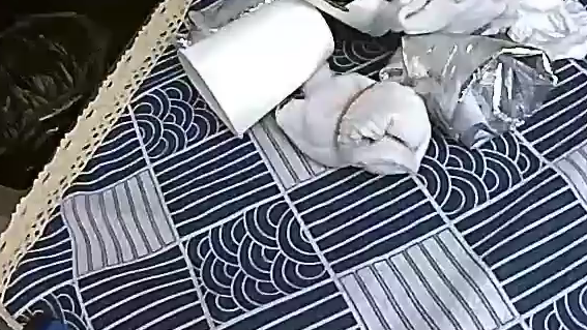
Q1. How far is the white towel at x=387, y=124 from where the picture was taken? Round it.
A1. approximately 36 cm

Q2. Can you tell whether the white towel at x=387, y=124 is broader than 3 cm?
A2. yep

